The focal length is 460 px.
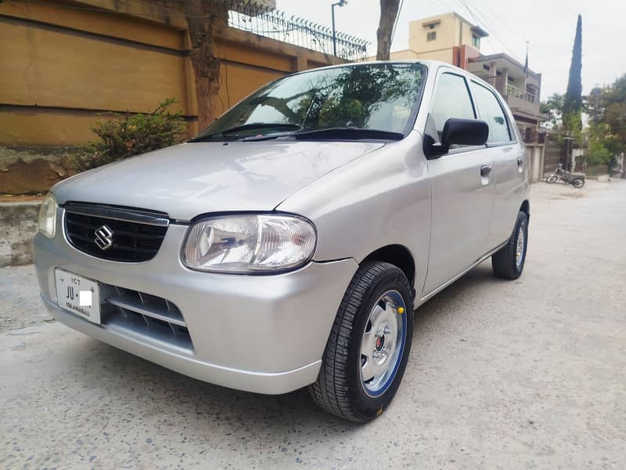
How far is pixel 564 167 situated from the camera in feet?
79.3

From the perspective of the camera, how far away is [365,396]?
1.92m

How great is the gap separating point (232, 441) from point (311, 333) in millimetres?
643

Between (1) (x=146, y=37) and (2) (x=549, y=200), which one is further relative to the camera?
(2) (x=549, y=200)

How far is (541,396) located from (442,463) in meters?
0.78

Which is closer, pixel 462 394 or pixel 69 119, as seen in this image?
pixel 462 394

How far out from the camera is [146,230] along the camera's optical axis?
5.69 ft

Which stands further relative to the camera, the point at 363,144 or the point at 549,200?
the point at 549,200

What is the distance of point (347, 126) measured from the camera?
8.00 feet

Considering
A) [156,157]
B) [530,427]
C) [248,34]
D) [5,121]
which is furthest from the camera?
[248,34]

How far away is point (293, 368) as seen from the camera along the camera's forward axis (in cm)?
163

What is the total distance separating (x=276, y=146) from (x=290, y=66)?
7.48m

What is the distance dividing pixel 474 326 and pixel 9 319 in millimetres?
3163

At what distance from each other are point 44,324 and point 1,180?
8.30ft

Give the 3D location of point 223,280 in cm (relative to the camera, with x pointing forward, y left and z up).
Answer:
(156, 30, -15)

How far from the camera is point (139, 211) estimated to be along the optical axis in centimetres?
175

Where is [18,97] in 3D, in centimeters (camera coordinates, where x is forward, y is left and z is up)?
(529, 339, 158)

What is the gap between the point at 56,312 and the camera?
7.02 ft

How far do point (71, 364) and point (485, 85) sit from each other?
3569mm

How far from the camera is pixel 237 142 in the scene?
99.6 inches

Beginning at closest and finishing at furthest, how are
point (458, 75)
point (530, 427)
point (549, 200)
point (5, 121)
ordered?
point (530, 427), point (458, 75), point (5, 121), point (549, 200)

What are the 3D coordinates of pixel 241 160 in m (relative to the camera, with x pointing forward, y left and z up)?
(2.06, 0.32, 0.33)

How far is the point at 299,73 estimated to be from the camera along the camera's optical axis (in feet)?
10.6
